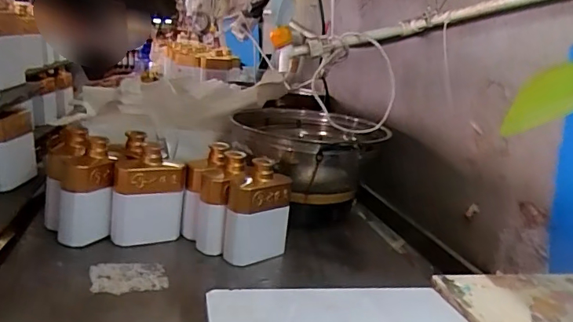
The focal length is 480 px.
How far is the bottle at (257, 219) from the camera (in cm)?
79.1
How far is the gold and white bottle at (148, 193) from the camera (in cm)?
84.6
